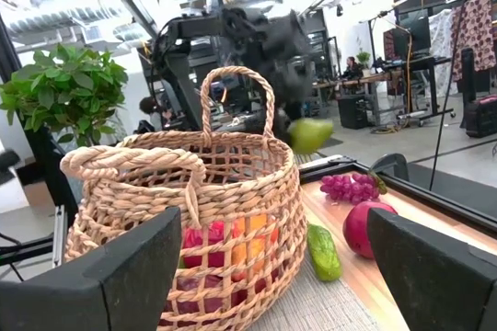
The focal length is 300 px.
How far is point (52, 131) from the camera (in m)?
0.576
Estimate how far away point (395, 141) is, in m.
4.026
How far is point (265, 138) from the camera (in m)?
0.448
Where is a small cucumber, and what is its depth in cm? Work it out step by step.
Position in the image: (323, 250)
Edge pixels: (310, 255), (336, 248)
Size in pixels = √((336 − 310)² + (255 − 248)²) = 27 px
Physical size ≈ 3.8 cm
Distance from the camera = focal length × physical size ÷ size in pixels = 300 × 3.8 ÷ 27 = 42.2 cm
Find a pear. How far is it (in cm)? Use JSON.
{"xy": [310, 135], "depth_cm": 55.4}
